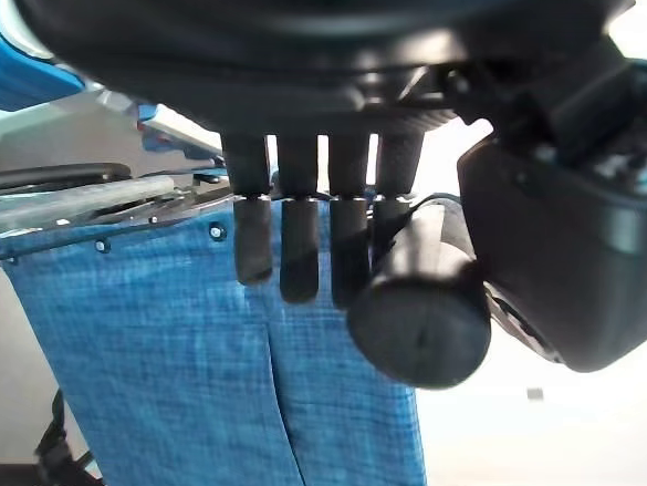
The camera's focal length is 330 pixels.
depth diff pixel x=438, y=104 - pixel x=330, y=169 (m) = -0.05
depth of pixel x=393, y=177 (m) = 0.11
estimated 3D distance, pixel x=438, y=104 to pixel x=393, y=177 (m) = 0.05
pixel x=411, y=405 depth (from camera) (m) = 0.20
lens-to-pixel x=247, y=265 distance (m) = 0.12
